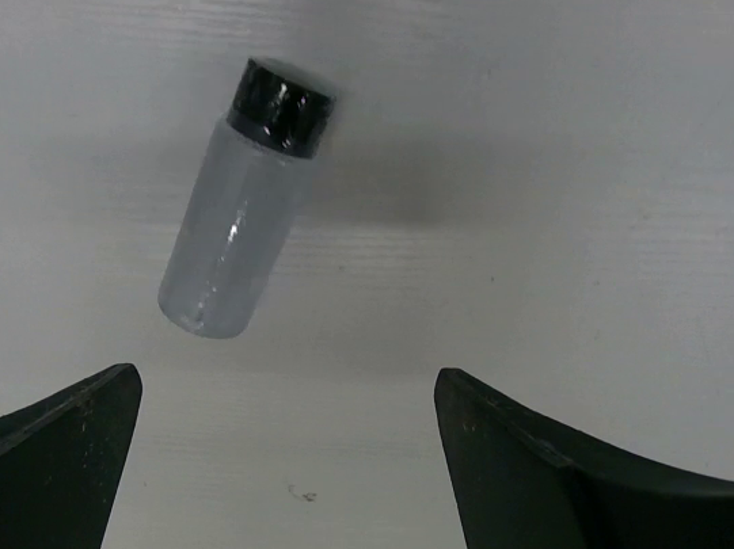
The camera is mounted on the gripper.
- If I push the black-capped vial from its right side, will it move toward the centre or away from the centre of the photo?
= away from the centre
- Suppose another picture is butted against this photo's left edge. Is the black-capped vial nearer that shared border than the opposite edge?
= yes
